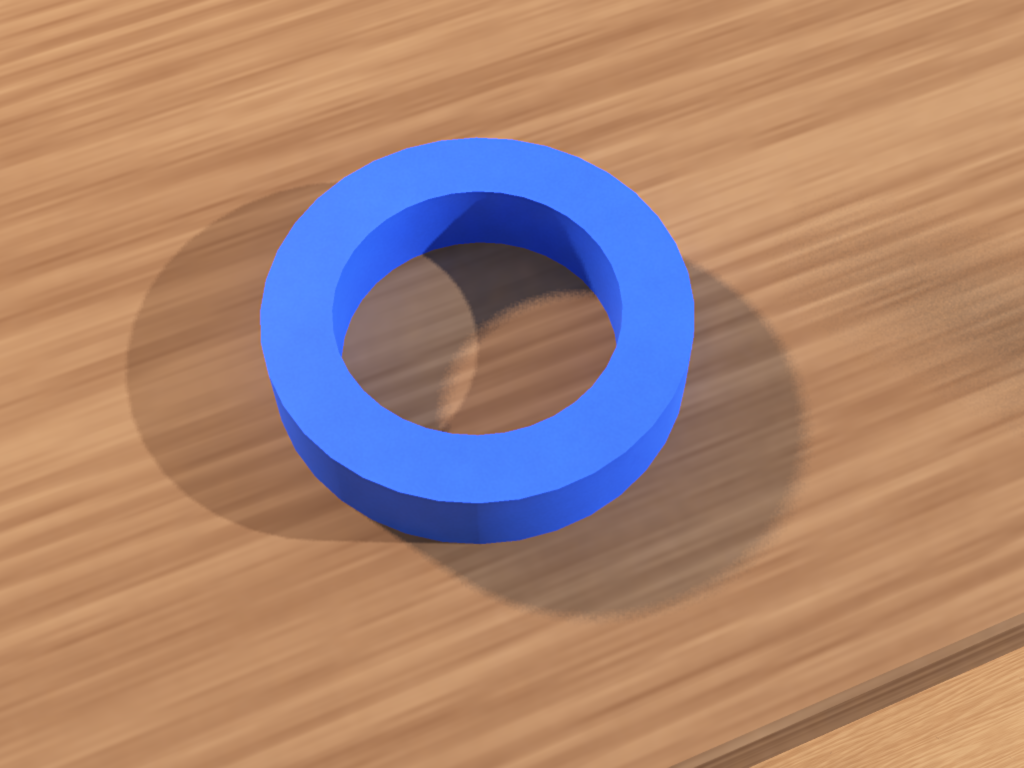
Need depth of the spot at (406, 169) from the camera. In centimeters, please. Round it.

43 cm

How far is it from the spot at (371, 230) over to the spot at (235, 528)? In centimeters, please. Round it.

9 cm

Report the depth value at the spot at (251, 765). In centimeters, please. Round it.

37 cm

i need the depth for the spot at (15, 637)
In centimeters, please. Round it.

39 cm

Distance, the spot at (463, 483) to the spot at (251, 765)? In centimeters, please. Round it.

8 cm

Estimate the camera's range to the spot at (235, 528). In centimeters, please. Round it.

40 cm

Guess how far the spot at (463, 483) is from the lens. In centimeters, please. Round it.

38 cm

What is the depth value of the spot at (671, 415)? In centimeters, please. Round it.

41 cm

